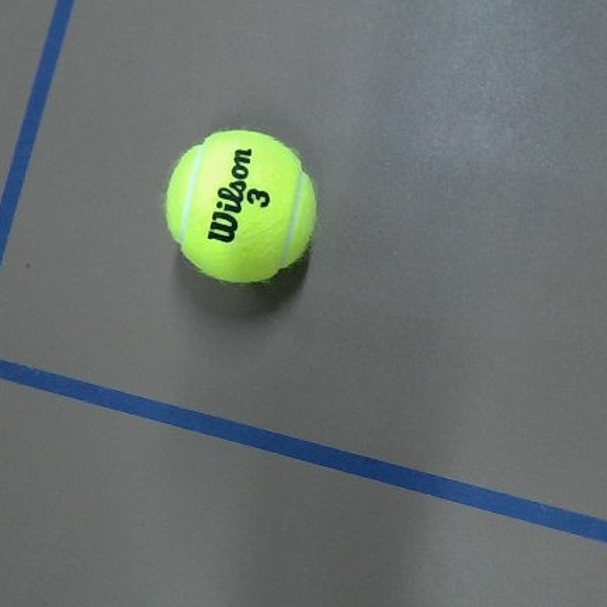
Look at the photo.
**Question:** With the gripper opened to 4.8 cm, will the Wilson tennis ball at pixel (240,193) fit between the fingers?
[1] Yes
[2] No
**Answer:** 2

